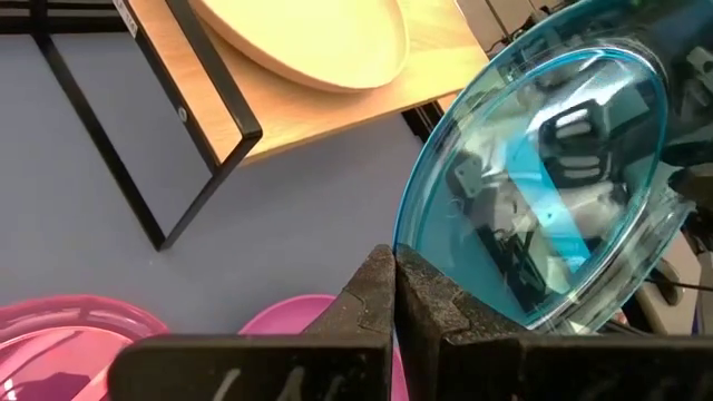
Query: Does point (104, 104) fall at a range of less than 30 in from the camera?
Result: yes
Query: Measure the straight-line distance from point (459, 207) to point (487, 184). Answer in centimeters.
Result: roughly 1.3 cm
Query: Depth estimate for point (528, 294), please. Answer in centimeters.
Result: roughly 13.8 cm
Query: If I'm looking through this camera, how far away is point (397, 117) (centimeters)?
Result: roughly 53.4 cm
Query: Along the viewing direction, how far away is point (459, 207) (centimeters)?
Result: roughly 12.2 cm
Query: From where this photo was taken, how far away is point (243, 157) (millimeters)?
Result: roughly 181 mm
